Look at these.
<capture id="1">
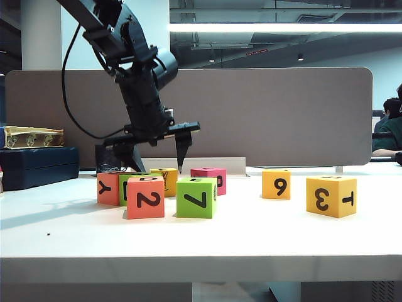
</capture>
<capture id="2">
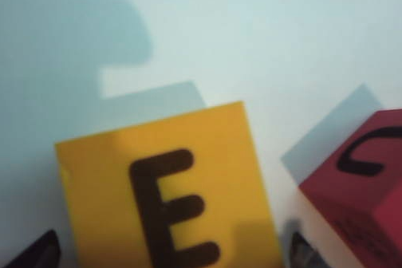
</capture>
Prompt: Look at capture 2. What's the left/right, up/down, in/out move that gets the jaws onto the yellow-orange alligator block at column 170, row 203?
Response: left: 0.1 cm, then up: 1.1 cm, then forward: 0.4 cm

